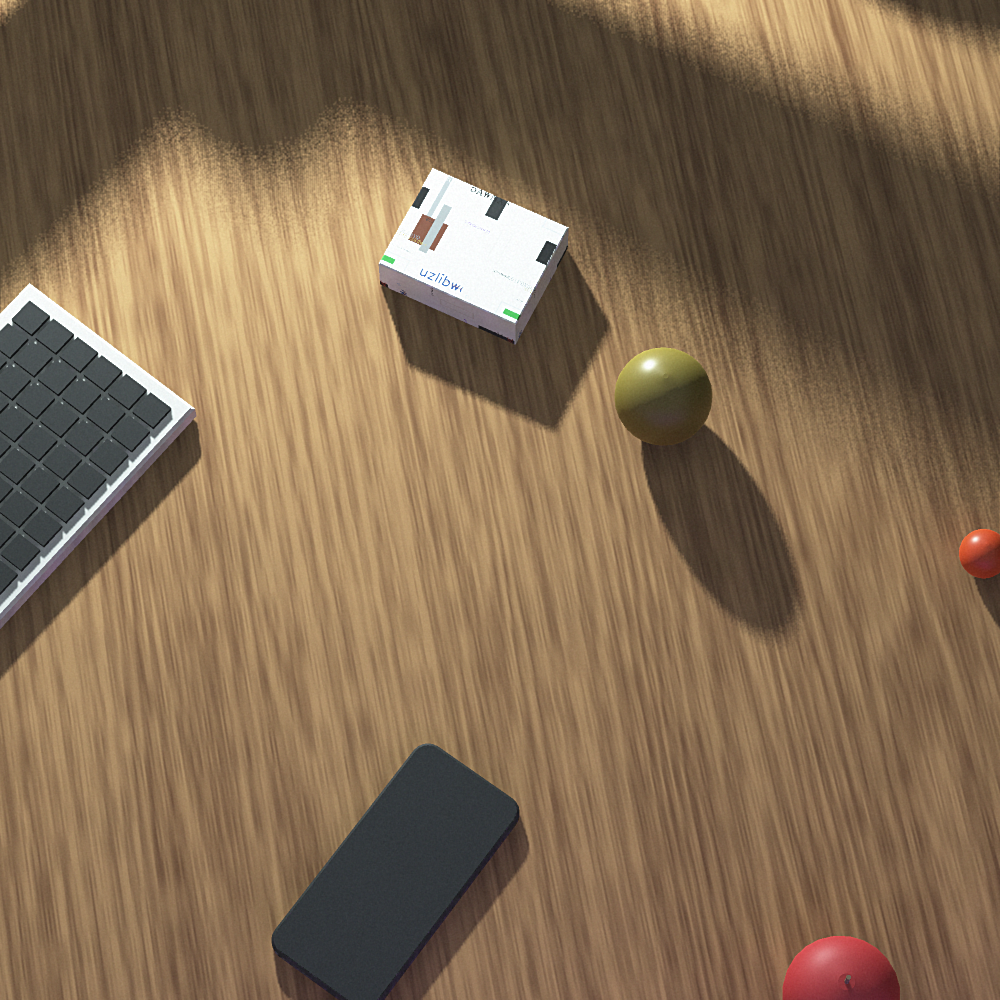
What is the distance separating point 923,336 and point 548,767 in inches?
13.74

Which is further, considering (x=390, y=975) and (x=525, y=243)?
(x=525, y=243)

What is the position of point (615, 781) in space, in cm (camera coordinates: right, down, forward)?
(6.5, 15.8, 176.6)

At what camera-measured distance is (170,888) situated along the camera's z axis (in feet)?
5.715

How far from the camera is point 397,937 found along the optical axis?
5.653ft

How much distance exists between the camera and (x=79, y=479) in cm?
181.7

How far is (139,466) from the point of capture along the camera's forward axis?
1825 millimetres

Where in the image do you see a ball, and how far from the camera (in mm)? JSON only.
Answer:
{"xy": [663, 396], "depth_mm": 1796}

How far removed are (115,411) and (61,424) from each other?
0.105 feet

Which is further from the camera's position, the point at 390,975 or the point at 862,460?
the point at 862,460

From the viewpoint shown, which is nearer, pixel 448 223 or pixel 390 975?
pixel 390 975

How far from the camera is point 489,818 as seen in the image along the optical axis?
174.9 centimetres

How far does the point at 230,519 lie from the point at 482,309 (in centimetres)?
19.2

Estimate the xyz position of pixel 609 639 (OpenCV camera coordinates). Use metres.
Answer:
(0.062, 0.080, 1.798)

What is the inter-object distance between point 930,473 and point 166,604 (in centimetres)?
44.9

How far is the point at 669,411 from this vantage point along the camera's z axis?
179.8 cm

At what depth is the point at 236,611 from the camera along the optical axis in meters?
1.804

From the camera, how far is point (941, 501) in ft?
6.006
